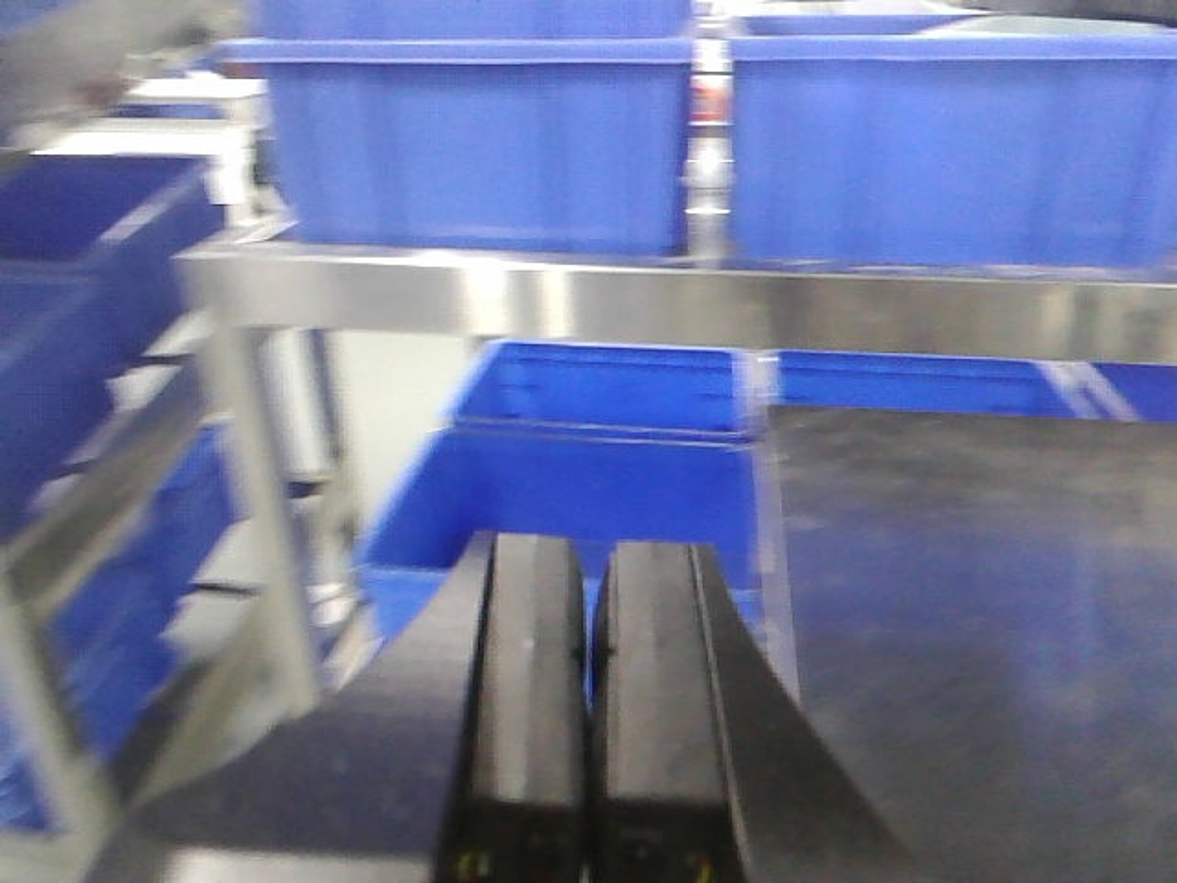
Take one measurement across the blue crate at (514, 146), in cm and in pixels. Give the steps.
Physical span ≈ 32.0 cm
Edge pixels: (276, 146), (685, 146)
Apparent span = 685 - 276 = 409 px
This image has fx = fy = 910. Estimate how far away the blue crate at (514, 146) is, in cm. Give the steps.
Distance from the camera = focal length * physical span / apparent span = 910 * 32.0 / 409 = 71.2 cm
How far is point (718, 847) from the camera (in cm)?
7.0
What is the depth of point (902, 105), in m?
0.639
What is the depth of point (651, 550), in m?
0.111
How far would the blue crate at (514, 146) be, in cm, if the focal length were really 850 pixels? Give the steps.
Distance from the camera = focal length * physical span / apparent span = 850 * 32.0 / 409 = 66.5 cm
